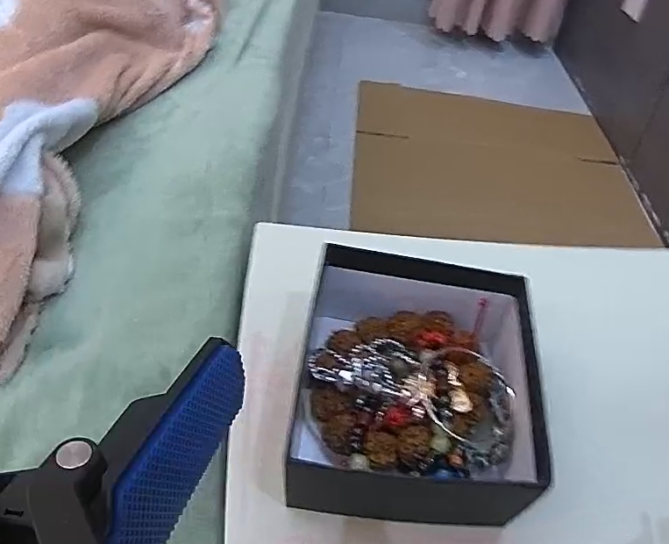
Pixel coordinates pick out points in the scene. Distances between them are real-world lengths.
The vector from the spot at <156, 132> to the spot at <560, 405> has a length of 359 millimetres.
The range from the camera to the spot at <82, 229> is 338 millimetres.
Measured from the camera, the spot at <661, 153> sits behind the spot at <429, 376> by 798 millimetres.
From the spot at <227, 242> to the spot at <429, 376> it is 167 millimetres.
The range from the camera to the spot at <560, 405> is 282 millimetres.
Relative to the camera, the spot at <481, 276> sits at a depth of 269 millimetres.
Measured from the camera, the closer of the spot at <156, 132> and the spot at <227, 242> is the spot at <227, 242>.
